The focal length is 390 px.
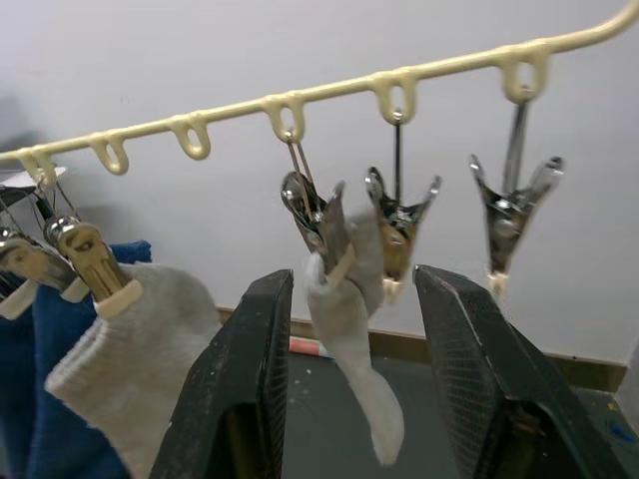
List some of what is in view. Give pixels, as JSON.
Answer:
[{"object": "light grey ankle sock", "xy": [349, 330]}]

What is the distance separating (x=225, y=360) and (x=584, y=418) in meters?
0.059

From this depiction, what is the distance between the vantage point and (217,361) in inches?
2.71

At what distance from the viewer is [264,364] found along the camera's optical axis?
0.067 metres

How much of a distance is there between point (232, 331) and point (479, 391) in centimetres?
4.6

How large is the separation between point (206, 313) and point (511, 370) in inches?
7.07

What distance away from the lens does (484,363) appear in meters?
0.065

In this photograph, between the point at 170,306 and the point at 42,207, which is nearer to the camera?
the point at 170,306

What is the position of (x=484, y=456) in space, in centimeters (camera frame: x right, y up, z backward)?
(2.8, -3.8, -6.6)

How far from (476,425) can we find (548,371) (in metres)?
0.015

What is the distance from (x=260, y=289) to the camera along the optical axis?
8.8cm

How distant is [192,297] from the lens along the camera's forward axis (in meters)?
0.209

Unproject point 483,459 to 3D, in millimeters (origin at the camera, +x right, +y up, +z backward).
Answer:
(28, -39, -66)

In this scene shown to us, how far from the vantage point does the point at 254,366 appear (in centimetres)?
6.6

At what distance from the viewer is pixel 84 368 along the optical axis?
0.568 feet

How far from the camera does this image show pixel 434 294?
93 mm
